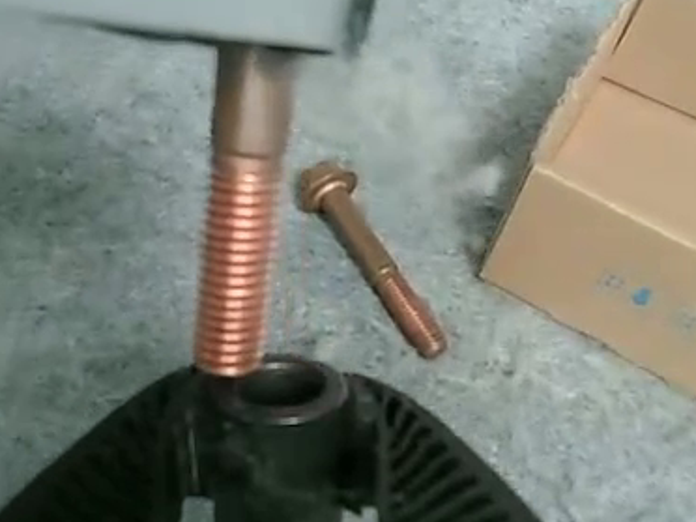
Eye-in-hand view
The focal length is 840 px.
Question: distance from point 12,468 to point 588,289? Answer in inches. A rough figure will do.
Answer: 7 inches

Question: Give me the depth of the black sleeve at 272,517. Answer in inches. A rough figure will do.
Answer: 4 inches

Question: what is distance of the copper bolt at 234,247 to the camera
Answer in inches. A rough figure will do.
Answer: 4 inches

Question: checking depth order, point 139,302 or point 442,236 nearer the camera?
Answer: Point 139,302

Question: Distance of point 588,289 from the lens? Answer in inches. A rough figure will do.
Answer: 10 inches

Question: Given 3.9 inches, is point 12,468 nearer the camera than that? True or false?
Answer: False

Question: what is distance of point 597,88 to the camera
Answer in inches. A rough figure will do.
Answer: 15 inches

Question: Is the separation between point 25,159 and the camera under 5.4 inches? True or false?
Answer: False

